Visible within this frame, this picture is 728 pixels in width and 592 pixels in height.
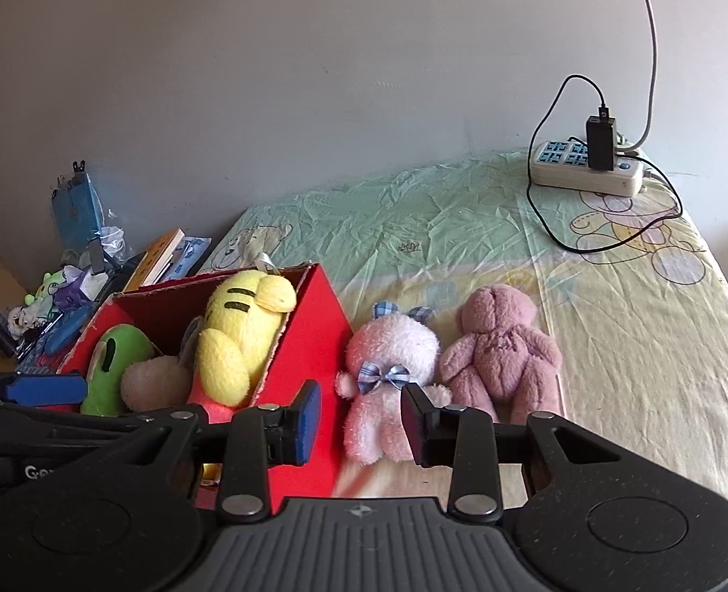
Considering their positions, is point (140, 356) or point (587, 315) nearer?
point (587, 315)

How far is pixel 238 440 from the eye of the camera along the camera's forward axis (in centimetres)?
8.0

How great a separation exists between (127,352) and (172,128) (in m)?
0.571

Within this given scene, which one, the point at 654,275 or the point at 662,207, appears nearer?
the point at 654,275

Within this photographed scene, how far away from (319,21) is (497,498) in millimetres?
678

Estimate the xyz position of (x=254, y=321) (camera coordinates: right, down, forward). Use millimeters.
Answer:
(-71, 16, 251)

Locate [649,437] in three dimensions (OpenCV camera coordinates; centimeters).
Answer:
(21.6, 10.8, 23.1)

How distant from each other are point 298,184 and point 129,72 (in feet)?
1.509

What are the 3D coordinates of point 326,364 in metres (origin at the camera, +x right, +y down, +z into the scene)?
(-0.029, 0.054, 0.311)

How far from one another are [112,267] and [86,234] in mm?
151

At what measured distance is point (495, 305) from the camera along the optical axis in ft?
1.039

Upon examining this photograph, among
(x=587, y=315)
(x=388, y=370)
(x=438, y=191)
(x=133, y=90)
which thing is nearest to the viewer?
(x=388, y=370)

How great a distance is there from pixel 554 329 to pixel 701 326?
15.4 centimetres

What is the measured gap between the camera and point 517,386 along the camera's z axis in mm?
283

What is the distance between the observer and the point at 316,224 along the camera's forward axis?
0.649 m

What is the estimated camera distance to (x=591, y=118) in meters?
0.416

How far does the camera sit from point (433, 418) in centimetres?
10.5

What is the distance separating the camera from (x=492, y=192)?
54.8cm

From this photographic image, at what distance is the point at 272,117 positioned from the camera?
672 millimetres

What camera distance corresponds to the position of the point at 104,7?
0.524m

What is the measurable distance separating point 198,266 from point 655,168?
873mm

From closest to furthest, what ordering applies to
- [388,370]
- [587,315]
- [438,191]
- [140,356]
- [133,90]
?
1. [388,370]
2. [587,315]
3. [140,356]
4. [438,191]
5. [133,90]

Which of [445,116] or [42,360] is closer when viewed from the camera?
[445,116]
